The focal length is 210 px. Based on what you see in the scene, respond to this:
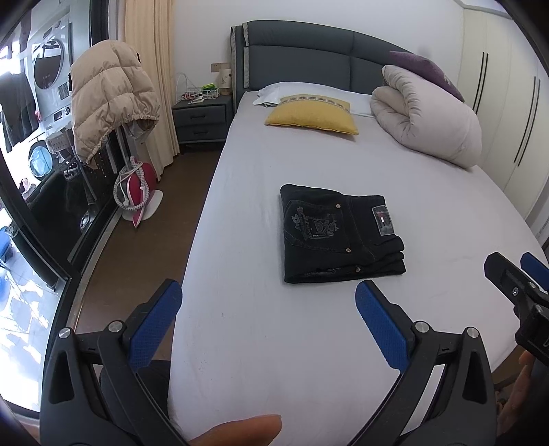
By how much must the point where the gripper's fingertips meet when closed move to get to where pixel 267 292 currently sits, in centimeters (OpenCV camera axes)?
(-0.2, 8.8, 22.8)

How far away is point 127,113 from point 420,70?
5.173 ft

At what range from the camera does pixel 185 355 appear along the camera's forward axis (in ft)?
0.871

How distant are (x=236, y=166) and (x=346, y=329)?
21.54 inches

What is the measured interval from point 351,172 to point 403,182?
21.4 cm

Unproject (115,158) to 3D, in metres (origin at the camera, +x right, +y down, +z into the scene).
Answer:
(-1.120, -0.465, 1.210)

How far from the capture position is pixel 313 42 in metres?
1.297

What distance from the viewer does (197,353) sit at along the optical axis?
27.1 centimetres

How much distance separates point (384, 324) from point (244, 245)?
1.208 ft

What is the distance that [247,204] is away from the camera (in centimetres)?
52.1

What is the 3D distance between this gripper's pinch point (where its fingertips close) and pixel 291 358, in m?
0.227

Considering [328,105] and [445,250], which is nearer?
[445,250]

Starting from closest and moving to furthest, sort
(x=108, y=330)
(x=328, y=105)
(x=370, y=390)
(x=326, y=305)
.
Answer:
(x=108, y=330) → (x=370, y=390) → (x=326, y=305) → (x=328, y=105)

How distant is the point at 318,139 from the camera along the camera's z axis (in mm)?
844

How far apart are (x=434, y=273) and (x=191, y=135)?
6.072ft

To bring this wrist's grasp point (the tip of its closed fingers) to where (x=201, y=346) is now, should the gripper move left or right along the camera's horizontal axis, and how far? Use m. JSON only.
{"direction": "left", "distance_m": 0.104}

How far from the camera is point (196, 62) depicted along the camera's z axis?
1.476m

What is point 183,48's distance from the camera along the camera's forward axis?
1.353 m

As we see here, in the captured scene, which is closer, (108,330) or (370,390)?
(108,330)

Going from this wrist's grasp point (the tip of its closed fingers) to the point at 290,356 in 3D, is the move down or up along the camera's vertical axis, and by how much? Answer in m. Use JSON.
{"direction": "down", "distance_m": 0.169}

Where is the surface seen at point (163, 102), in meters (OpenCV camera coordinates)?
(-0.826, -0.946, 1.335)

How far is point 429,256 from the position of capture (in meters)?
0.418

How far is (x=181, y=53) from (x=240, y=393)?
7.496 ft

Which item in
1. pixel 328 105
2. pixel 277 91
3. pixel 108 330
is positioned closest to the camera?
pixel 108 330

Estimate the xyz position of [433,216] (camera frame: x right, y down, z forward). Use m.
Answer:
(0.518, -0.017, 0.525)

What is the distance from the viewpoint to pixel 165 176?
1.526 m

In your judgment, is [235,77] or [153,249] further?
[235,77]
